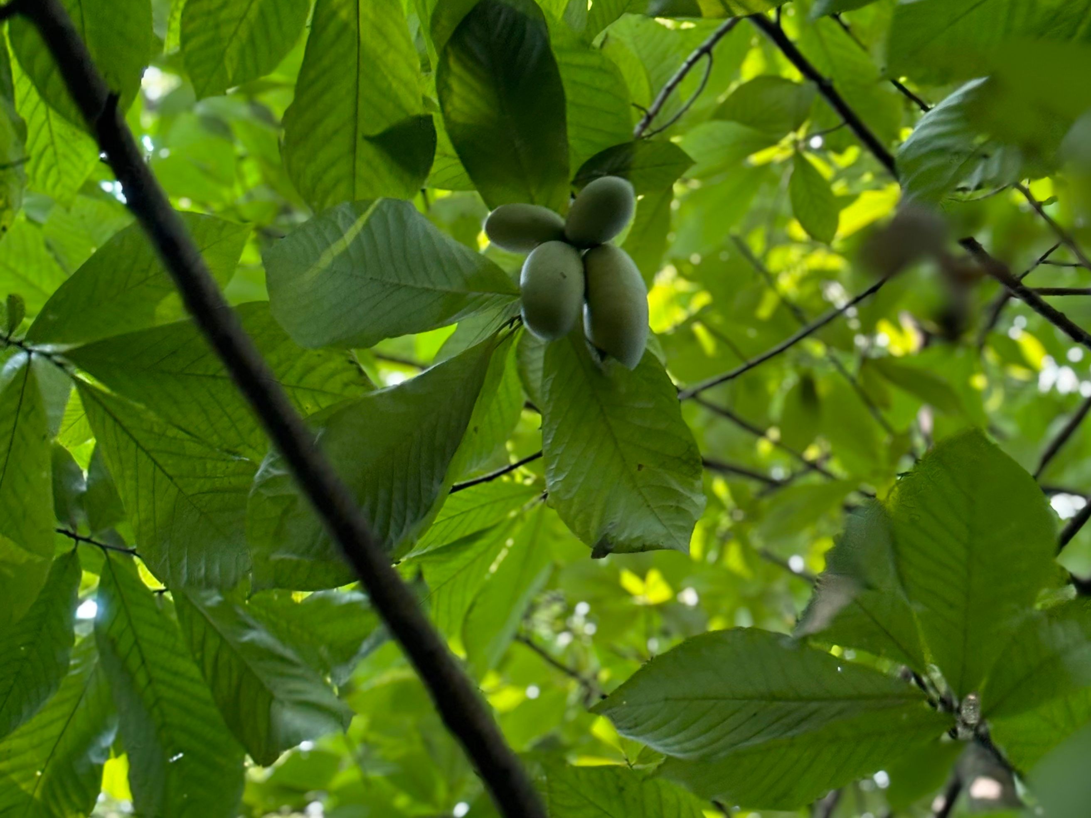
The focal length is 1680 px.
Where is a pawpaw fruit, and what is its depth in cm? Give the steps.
Position in the image: (615, 304)
Edge pixels: (605, 245), (627, 367)
Apparent span = √((627 − 605)² + (367 − 245)²) = 124 px
True span ≈ 8.1 cm
Distance from the camera = focal length × true span ÷ apparent span = 1680 × 8.1 ÷ 124 = 109.7 cm
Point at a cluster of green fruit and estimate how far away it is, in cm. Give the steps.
Position in the image: (579, 269)
Edge pixels: (534, 204), (635, 367)
Apparent span = √((635 − 534)² + (367 − 204)²) = 192 px
True span ≈ 12.6 cm
Distance from the camera = focal length × true span ÷ apparent span = 1680 × 12.6 ÷ 192 = 110.2 cm
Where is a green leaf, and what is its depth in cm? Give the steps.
Position in the image: (747, 694)
Edge pixels: (598, 704), (915, 689)
Apparent span = √((915 − 598)² + (704 − 689)²) = 317 px
True span ≈ 19.9 cm
Distance from the camera = focal length × true span ÷ apparent span = 1680 × 19.9 ÷ 317 = 105.5 cm
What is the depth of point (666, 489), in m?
1.12
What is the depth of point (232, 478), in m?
1.23
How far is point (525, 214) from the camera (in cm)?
113.6
